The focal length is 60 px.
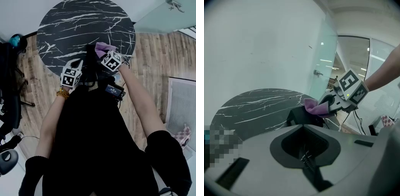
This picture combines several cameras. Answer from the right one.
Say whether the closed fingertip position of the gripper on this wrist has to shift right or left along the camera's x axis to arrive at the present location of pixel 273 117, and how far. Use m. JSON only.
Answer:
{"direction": "left", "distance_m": 0.156}

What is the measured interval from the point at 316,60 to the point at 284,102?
0.989 m

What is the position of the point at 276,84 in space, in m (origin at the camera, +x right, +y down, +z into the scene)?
(-0.315, -0.170, 0.683)

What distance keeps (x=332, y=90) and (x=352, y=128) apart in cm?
260.5

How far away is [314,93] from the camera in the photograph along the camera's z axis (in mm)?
1269

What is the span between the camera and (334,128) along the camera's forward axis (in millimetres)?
278

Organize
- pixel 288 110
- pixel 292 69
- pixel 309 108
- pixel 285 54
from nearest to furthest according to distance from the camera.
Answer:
pixel 309 108
pixel 288 110
pixel 285 54
pixel 292 69

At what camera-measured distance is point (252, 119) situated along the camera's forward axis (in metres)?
0.221

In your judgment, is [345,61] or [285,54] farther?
[345,61]

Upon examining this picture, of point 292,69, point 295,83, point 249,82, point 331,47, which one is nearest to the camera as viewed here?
point 249,82

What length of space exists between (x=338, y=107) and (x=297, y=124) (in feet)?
0.462

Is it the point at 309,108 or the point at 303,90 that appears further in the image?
the point at 303,90

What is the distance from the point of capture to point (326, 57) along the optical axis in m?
1.056

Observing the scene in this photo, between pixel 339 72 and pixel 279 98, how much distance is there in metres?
5.242

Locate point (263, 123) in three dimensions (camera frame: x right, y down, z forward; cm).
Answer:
(-17.9, 11.6, 22.6)

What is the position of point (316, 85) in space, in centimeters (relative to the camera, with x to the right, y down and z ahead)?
(29.7, -25.7, 119.5)

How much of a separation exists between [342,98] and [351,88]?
0.046 meters

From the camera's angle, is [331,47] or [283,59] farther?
[331,47]

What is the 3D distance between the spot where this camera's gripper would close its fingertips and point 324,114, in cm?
12.2

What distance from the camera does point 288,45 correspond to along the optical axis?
0.550 metres

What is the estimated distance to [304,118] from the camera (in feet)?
0.668

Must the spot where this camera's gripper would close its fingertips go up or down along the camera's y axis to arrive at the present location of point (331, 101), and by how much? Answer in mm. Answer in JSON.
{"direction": "up", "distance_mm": 39}

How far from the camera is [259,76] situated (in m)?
0.517

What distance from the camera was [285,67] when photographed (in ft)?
2.185

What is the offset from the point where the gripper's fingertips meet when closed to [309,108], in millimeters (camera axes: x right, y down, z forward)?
(22, -12, 116)

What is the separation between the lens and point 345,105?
147 mm

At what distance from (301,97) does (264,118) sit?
1.310ft
